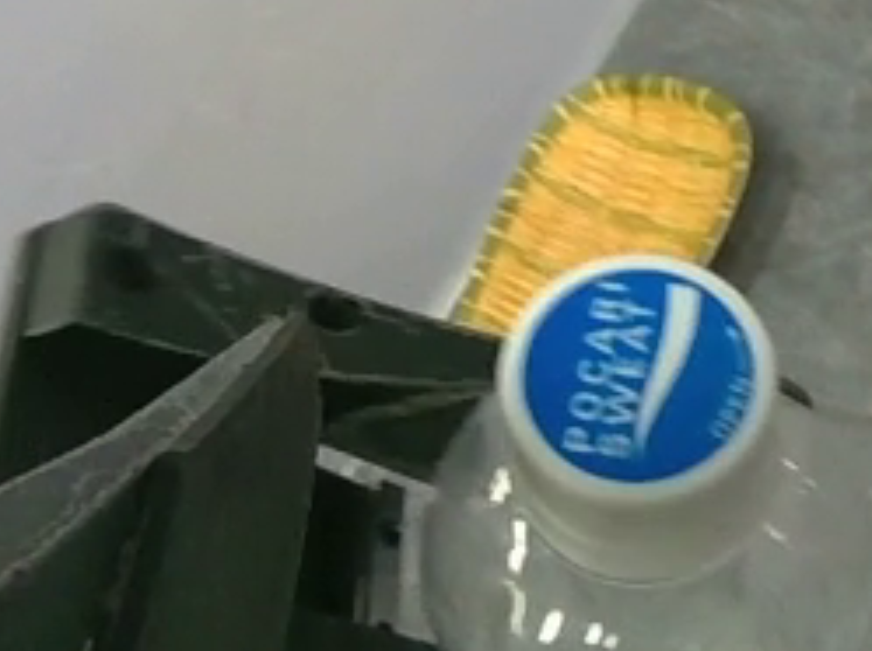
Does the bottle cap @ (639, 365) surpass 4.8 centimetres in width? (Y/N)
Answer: N
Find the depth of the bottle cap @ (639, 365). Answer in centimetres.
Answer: 14.5 centimetres
